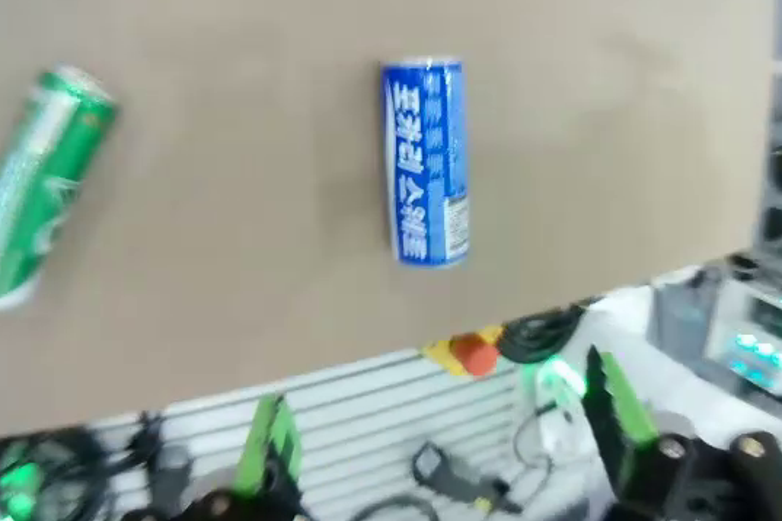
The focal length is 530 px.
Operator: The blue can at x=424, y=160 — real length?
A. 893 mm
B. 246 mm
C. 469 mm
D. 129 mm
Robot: D
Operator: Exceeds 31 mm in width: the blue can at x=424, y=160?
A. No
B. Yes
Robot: B
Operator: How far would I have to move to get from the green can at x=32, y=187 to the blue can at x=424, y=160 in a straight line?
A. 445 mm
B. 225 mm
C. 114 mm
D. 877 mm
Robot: B
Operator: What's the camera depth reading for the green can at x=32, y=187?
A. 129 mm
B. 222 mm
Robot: B
